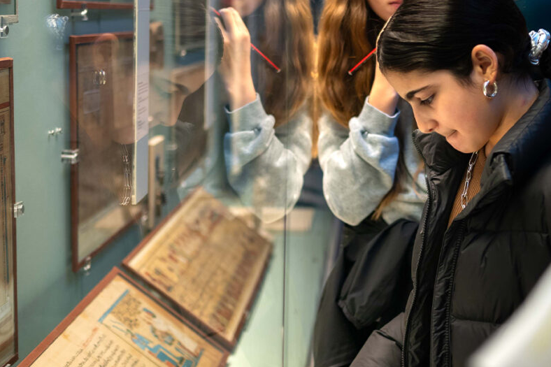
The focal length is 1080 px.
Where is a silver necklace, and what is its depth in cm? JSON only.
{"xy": [468, 180], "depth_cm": 160.6}
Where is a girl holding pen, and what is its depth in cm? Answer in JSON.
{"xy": [367, 138], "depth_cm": 186.1}
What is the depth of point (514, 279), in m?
1.430
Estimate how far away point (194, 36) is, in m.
1.802
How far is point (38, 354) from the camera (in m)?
1.602
